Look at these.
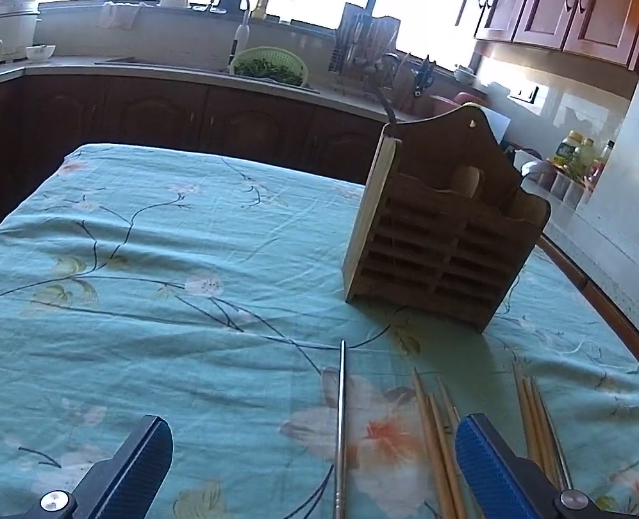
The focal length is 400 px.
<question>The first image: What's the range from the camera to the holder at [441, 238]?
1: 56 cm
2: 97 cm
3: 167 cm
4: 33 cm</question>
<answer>4</answer>
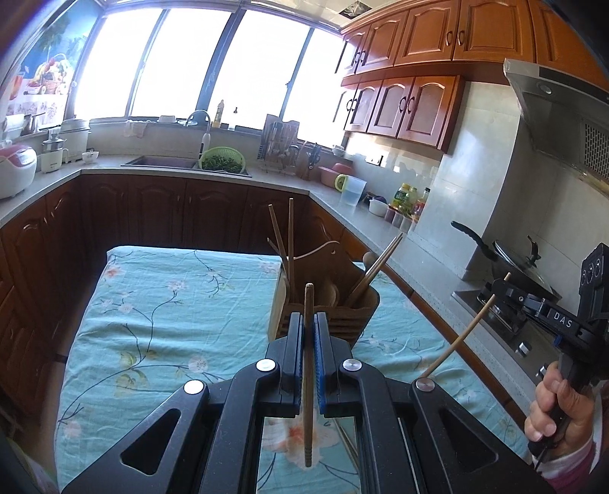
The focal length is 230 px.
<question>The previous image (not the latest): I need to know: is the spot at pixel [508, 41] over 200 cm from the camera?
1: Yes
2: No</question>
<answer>2</answer>
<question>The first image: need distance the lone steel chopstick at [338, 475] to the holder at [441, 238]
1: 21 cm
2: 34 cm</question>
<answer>1</answer>
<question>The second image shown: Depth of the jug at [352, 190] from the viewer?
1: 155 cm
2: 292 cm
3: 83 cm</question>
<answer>1</answer>
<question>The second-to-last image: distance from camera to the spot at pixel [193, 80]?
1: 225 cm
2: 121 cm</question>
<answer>2</answer>
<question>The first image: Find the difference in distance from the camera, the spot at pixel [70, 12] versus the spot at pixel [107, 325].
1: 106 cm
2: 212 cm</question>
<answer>1</answer>
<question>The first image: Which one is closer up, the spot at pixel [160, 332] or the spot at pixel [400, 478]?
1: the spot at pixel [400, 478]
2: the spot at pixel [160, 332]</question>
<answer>1</answer>
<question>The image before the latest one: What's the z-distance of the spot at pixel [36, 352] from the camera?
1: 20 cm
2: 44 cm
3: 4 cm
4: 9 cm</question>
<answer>1</answer>
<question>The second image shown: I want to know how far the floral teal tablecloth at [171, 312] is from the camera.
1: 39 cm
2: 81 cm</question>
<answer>1</answer>
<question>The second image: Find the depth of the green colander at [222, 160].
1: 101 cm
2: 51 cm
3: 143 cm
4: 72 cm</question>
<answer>3</answer>
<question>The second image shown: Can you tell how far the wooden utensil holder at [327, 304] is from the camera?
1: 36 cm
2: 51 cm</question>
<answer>1</answer>
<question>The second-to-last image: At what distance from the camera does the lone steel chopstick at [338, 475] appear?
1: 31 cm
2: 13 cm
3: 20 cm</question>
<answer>3</answer>
